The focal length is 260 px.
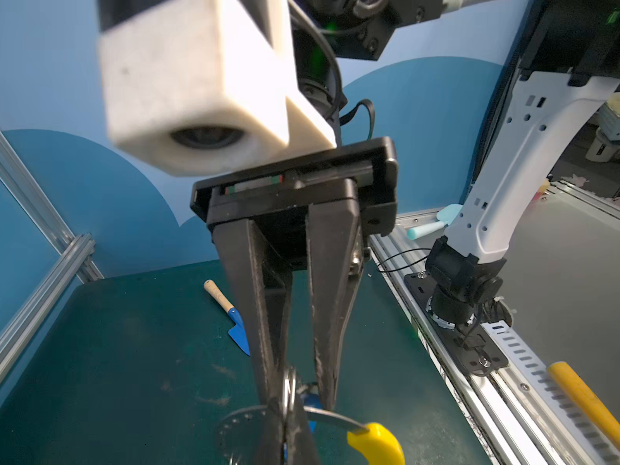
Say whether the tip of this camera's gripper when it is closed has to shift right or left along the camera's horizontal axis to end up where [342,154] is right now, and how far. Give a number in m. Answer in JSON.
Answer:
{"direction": "right", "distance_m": 0.025}

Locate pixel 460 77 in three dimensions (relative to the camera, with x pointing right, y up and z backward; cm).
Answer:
(29.4, 28.4, -58.9)

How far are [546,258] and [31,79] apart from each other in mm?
999

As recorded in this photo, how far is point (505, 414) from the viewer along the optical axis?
0.362m

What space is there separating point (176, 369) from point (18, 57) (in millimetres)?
525

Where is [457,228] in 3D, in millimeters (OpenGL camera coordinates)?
(200, 3, -389)

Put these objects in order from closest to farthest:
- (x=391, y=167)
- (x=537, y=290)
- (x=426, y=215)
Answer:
(x=391, y=167)
(x=537, y=290)
(x=426, y=215)

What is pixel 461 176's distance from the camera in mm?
718

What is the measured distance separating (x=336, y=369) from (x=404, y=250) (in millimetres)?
539

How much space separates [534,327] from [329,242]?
0.525m

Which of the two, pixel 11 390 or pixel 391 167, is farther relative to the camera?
pixel 11 390

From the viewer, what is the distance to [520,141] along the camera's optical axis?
1.029 ft

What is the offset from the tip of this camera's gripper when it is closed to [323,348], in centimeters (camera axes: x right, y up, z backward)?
(1.6, 1.4, -1.9)

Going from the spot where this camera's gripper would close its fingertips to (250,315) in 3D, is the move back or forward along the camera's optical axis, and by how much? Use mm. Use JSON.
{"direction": "forward", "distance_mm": 28}

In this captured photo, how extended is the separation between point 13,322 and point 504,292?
884mm

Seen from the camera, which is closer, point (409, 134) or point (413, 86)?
point (413, 86)

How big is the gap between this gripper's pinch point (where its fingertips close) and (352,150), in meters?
0.107

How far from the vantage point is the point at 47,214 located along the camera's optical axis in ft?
1.599

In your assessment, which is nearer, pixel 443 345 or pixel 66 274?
pixel 443 345

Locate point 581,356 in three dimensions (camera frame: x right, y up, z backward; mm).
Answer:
(408, -175, -429)

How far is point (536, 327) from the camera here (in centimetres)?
46.9

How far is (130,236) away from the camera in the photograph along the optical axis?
568 mm

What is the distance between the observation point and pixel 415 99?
0.587 meters

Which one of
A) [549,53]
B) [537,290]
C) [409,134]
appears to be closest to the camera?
[549,53]

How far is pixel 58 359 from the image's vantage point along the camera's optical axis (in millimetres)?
416

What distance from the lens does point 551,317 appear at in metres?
0.481

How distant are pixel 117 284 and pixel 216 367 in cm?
34.9
